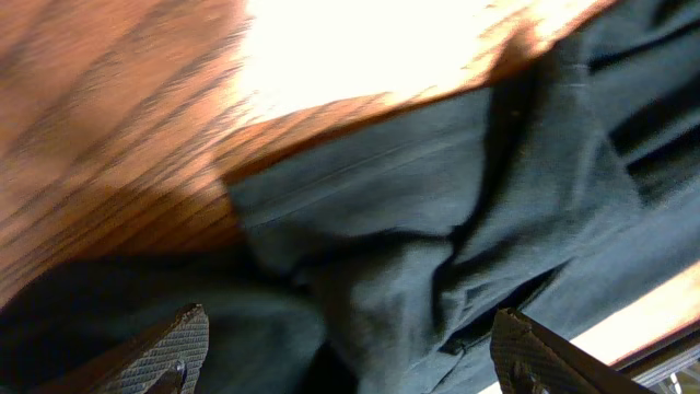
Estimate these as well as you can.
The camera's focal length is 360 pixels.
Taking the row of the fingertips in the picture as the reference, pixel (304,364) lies below it.
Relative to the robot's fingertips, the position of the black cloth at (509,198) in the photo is higher.
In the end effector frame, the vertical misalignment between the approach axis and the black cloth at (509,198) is 1.5 centimeters up.
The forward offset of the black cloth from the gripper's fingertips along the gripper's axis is 4.5 centimeters.
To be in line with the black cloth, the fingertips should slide 5.8 centimeters to the right.
